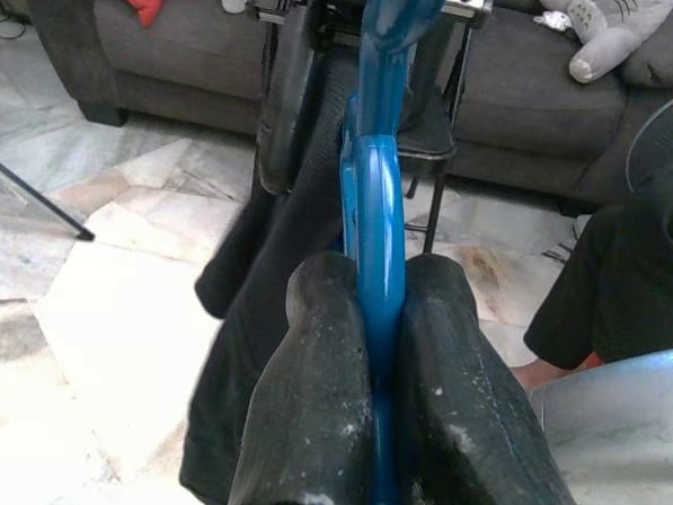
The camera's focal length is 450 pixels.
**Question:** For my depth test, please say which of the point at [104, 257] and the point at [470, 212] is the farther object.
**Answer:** Out of the point at [104, 257] and the point at [470, 212], the one further from the camera is the point at [470, 212].

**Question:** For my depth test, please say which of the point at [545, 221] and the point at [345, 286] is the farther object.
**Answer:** Out of the point at [545, 221] and the point at [345, 286], the one further from the camera is the point at [545, 221].

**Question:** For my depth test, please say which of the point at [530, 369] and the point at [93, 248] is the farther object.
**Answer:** Out of the point at [530, 369] and the point at [93, 248], the one further from the camera is the point at [93, 248].

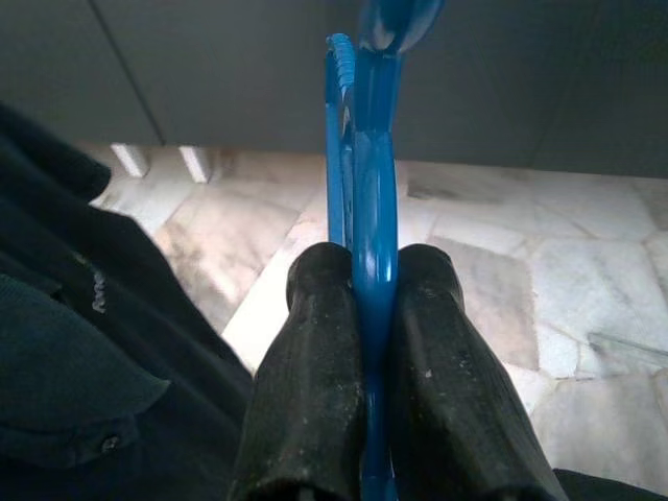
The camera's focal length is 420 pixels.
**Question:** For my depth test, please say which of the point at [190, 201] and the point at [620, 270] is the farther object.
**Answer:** Out of the point at [190, 201] and the point at [620, 270], the one further from the camera is the point at [190, 201].

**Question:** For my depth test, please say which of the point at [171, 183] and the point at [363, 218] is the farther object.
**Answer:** Out of the point at [171, 183] and the point at [363, 218], the one further from the camera is the point at [171, 183].

